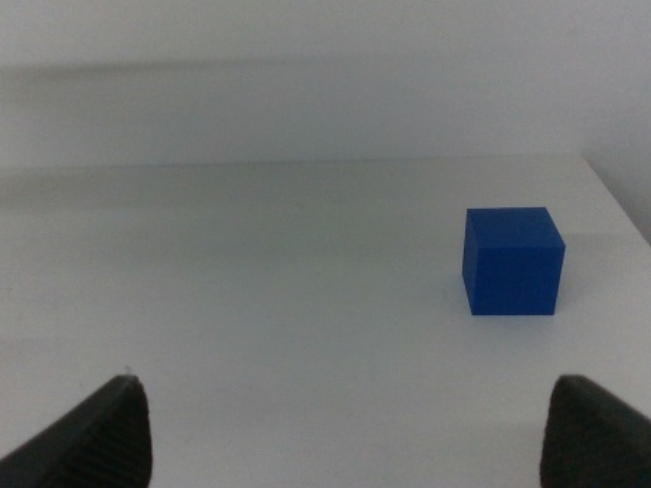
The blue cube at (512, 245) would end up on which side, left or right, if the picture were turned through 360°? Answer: right
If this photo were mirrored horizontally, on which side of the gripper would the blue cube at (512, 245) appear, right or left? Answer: left
